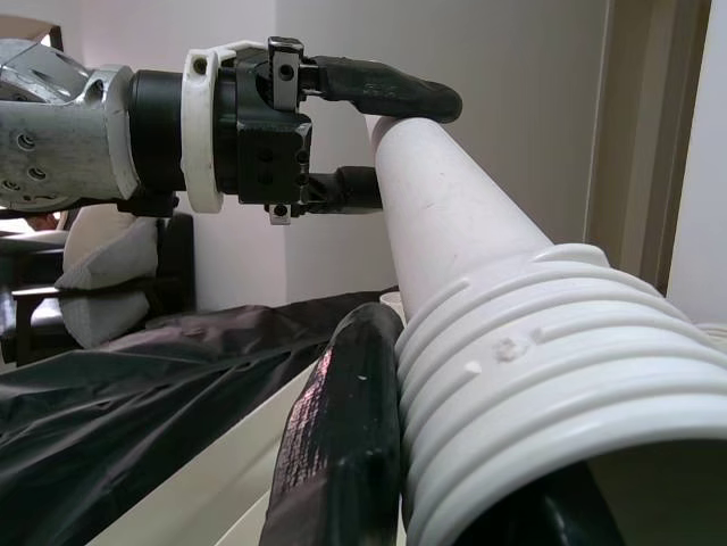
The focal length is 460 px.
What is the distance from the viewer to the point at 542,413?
0.193 ft

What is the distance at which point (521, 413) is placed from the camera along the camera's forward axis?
6.1 cm

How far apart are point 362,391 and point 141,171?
0.15 m

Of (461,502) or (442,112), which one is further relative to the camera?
(442,112)

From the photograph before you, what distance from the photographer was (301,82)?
170 mm

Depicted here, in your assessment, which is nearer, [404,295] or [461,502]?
[461,502]

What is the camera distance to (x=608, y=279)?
0.07 m

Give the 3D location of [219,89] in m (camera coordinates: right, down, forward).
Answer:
(-0.051, -0.063, 0.163)

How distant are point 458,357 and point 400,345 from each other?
0.01 meters

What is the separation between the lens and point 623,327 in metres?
0.07

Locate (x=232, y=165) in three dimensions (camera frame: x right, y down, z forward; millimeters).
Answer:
(-48, -37, 169)

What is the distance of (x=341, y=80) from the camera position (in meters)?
0.18

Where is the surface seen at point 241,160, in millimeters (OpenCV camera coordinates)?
(-44, -38, 165)

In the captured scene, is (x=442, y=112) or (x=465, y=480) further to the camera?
(x=442, y=112)

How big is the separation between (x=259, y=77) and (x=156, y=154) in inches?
1.85

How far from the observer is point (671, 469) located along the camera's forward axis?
0.07 metres

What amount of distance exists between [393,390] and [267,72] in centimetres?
13.7

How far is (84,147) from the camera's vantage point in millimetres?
160

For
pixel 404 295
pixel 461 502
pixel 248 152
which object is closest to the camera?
pixel 461 502

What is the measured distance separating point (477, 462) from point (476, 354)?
14 millimetres

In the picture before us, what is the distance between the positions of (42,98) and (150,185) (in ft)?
0.14

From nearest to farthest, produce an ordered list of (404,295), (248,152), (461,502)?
(461,502)
(404,295)
(248,152)

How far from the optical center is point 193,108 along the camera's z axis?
15.9 centimetres
